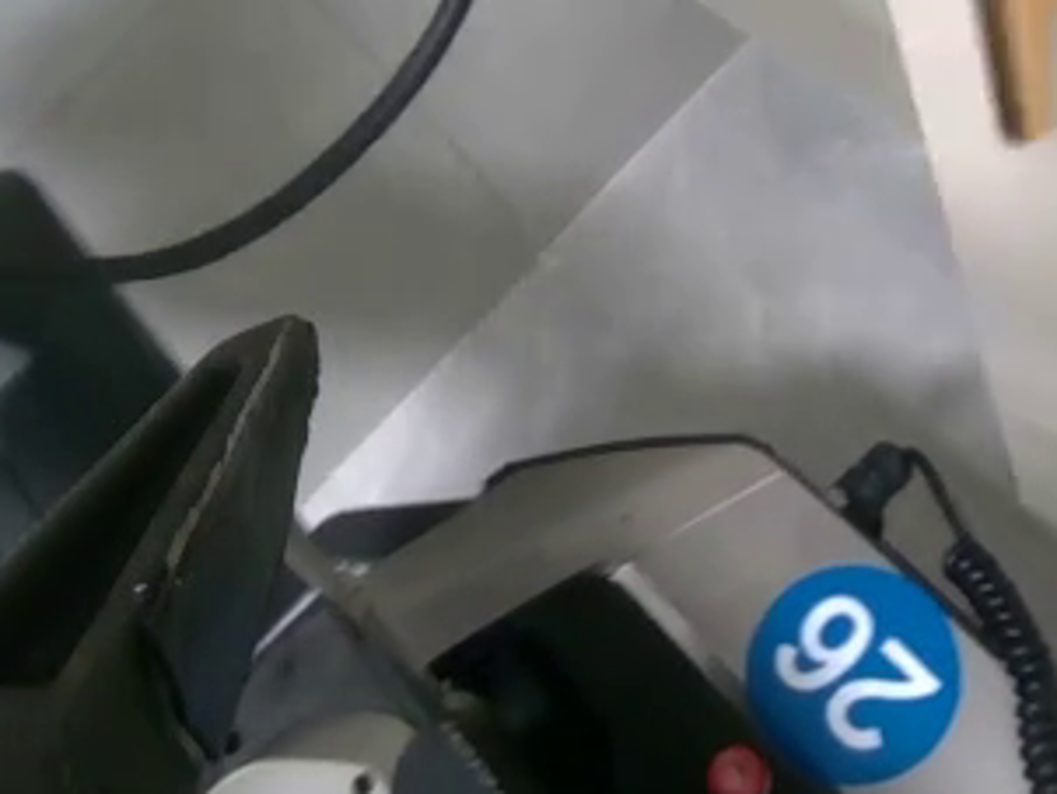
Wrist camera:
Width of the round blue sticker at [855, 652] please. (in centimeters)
13.1 centimeters
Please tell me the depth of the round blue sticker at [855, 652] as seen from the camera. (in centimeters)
72.0 centimeters
